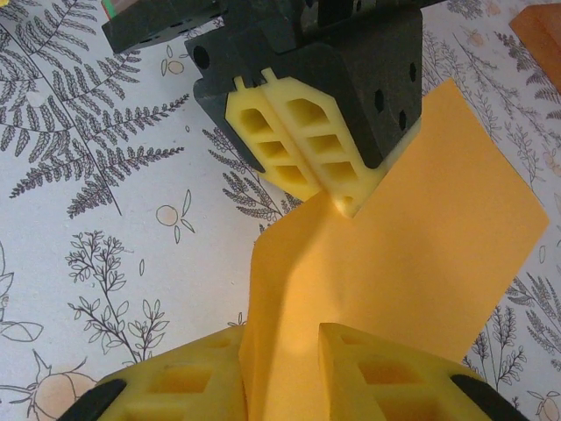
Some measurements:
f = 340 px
**Question:** Please determine how far apart the point at (155, 349) and the point at (518, 173) are. Use m.
**Answer:** roughly 0.227 m

**Question:** What is the true 3D distance from the point at (426, 241) to the point at (195, 196)? Use m.
**Answer:** I get 0.103 m.

**Question:** What is the depth value of the point at (496, 382)? Use m.
**Answer:** Depth: 0.151 m.

**Question:** What's the distance to the point at (426, 241) from the camera position? Use m.
**Answer:** Somewhere near 0.154 m.

**Question:** The point at (195, 196) further away than the point at (155, 349)?
**Answer:** Yep

**Question:** Determine the additional camera distance of the point at (193, 246) over the point at (231, 121). Use m.
**Answer:** Estimated 0.023 m.

**Question:** What distance separates the point at (518, 173) from the camera? Use m.
**Answer:** Estimated at 0.214 m.

